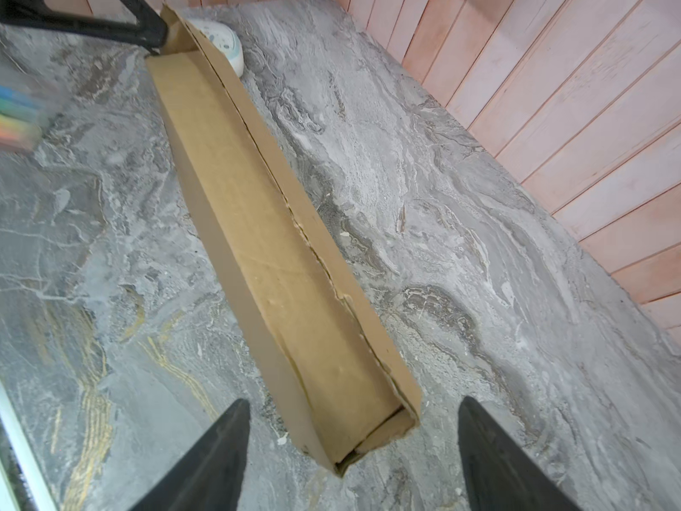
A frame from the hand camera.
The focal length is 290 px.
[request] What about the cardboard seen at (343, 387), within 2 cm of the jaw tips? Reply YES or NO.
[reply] NO
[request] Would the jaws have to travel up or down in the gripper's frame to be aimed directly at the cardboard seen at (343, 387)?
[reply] down
